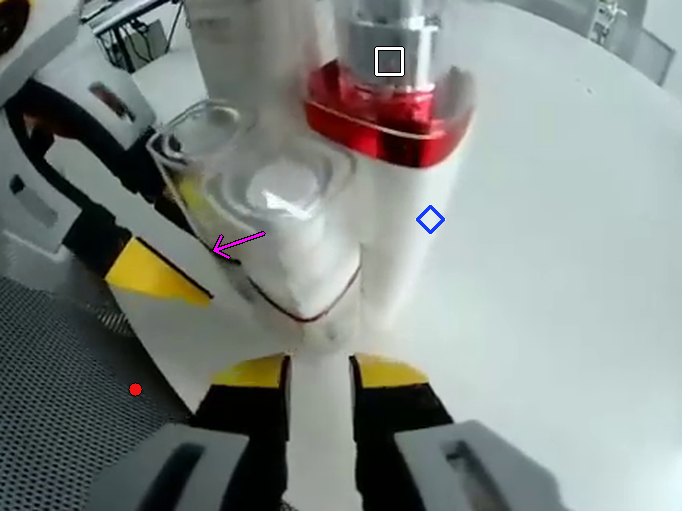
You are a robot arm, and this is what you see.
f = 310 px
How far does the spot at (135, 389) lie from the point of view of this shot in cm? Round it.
15 centimeters.

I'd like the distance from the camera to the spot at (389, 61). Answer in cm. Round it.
5 centimeters.

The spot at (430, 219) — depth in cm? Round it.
8 centimeters.

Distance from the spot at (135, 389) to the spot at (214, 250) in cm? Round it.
14 centimeters.

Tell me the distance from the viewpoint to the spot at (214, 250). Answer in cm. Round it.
9 centimeters.

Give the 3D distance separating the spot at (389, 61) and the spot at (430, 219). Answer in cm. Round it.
4 centimeters.

